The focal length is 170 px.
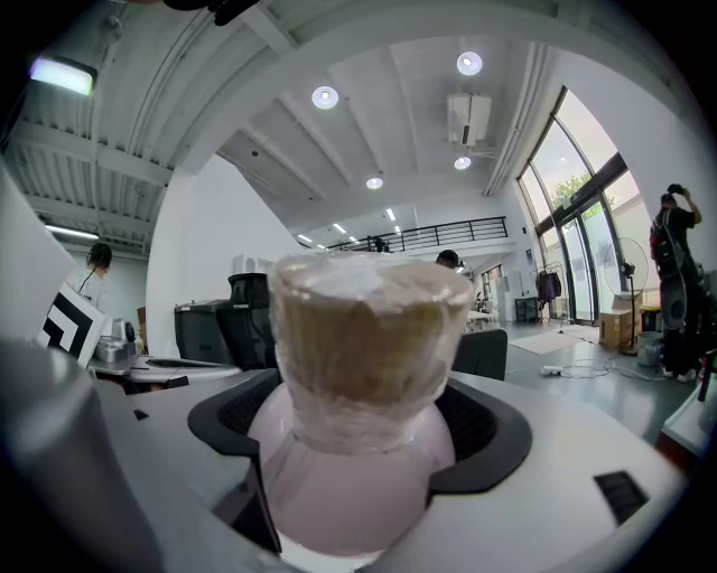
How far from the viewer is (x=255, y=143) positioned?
3.255m

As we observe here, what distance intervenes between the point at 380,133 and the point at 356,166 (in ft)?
4.201

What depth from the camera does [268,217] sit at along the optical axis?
9.555 ft

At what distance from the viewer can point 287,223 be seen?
600.6 cm

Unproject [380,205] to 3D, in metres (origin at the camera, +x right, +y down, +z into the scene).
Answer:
(0.818, -2.695, 5.254)

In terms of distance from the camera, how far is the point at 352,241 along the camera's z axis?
6129mm

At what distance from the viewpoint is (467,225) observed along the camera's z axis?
456.8cm

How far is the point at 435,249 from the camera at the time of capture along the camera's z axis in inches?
190.75

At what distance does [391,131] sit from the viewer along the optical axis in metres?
3.390

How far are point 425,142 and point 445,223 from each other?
244.8 centimetres

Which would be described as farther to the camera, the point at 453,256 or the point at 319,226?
the point at 319,226

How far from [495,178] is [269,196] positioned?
23.736 feet

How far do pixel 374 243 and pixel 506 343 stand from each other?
5484 mm

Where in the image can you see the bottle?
(363, 337)

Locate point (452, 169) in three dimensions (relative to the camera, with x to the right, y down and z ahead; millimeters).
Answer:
(3036, -3701, 4296)

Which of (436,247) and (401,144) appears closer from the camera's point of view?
(401,144)

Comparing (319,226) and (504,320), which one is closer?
(504,320)

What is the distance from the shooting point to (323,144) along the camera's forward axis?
363.7 cm
